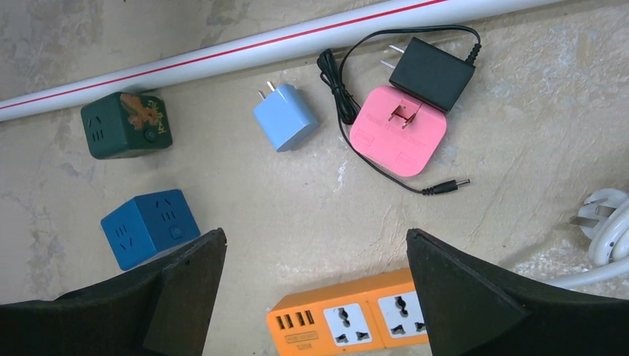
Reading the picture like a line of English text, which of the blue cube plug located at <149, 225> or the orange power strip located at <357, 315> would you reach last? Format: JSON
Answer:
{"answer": "the orange power strip"}
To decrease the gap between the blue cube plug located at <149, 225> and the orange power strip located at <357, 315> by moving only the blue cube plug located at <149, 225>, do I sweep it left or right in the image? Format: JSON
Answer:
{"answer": "right"}
